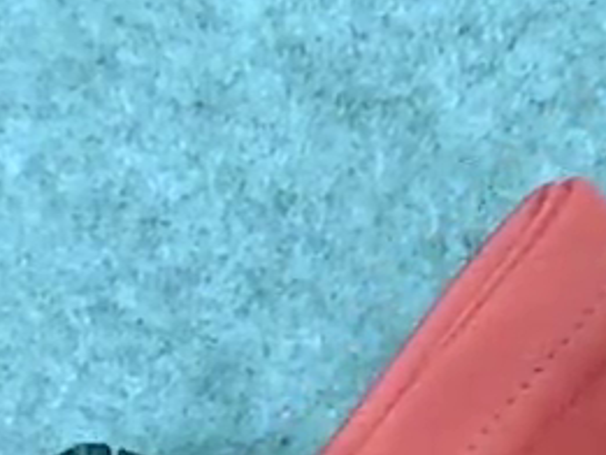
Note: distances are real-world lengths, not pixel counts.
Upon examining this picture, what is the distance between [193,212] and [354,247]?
2.2cm

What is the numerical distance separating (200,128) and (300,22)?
20mm

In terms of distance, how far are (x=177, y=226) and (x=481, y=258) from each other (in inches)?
1.58

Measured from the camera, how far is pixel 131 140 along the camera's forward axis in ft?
0.455

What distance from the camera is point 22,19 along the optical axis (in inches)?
5.42

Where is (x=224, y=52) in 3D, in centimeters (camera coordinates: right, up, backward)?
(-1.1, 2.3, -14.3)

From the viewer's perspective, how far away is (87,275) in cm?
13.6

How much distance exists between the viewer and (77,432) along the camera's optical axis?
0.438 feet

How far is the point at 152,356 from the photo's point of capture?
13.6 cm

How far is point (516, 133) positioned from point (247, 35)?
39 millimetres

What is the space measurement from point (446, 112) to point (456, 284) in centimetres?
2.4

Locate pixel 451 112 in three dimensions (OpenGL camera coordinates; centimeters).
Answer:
(2.0, 1.5, -14.9)

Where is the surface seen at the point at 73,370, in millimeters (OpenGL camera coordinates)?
(-30, -19, -134)

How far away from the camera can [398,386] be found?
0.450 feet

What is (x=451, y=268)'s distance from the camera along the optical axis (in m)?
0.146

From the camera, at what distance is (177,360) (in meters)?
0.137

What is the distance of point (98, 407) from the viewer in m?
0.134
